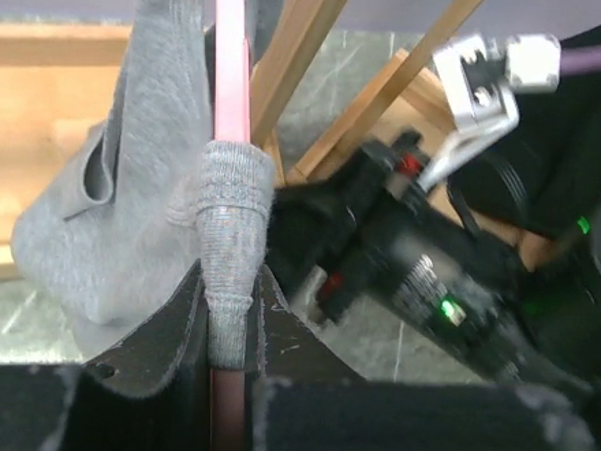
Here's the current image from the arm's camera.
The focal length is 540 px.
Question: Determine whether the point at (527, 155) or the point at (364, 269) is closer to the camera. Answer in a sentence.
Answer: Between the point at (527, 155) and the point at (364, 269), the one that comes first in depth is the point at (364, 269).

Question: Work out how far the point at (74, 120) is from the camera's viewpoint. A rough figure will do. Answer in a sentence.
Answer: The point at (74, 120) sits 21 inches from the camera.

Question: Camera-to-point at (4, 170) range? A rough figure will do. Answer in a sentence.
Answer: The distance from the camera to the point at (4, 170) comes out to 19 inches.

